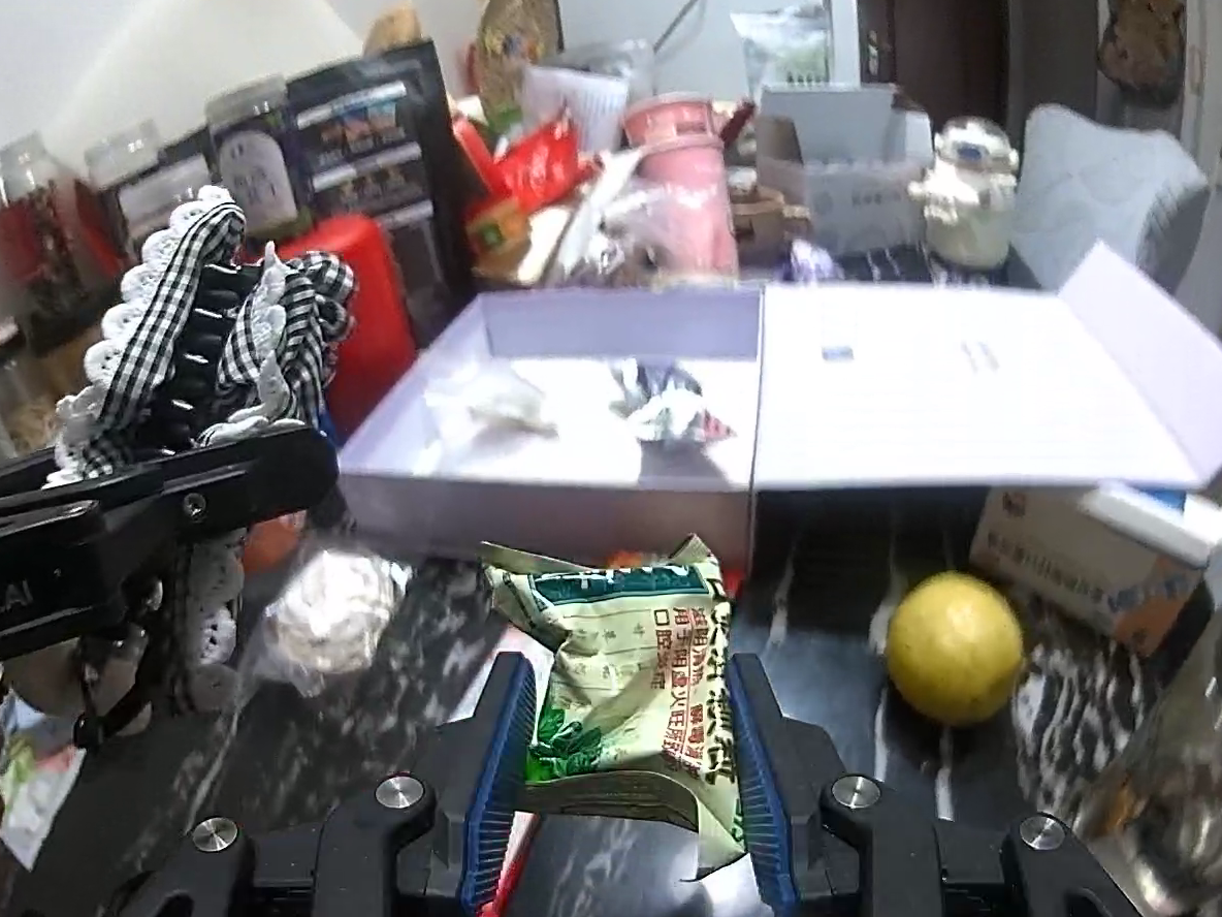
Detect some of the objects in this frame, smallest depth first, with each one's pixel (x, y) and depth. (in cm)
1. yellow round fruit: [955, 650], 20.6 cm
2. glass jar: [138, 191], 24.9 cm
3. clear plastic bag: [326, 625], 28.9 cm
4. glass jar: [252, 130], 29.7 cm
5. clear plastic bag: [467, 399], 38.3 cm
6. clear plastic bag: [686, 232], 47.4 cm
7. clear plastic bag: [790, 45], 58.2 cm
8. white cardboard box: [842, 154], 64.0 cm

